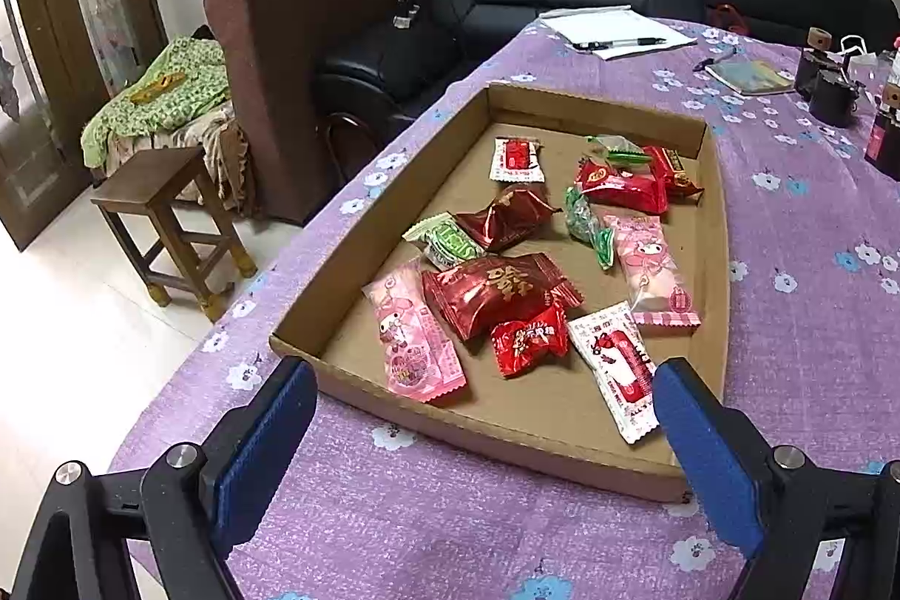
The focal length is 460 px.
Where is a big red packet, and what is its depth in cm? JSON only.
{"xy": [498, 292], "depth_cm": 23.4}
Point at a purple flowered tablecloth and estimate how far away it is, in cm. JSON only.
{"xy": [861, 240], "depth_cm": 27.5}
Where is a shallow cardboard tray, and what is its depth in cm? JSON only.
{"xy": [713, 255], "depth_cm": 24.7}
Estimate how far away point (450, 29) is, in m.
1.547
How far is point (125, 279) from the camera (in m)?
1.401
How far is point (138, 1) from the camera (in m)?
2.115
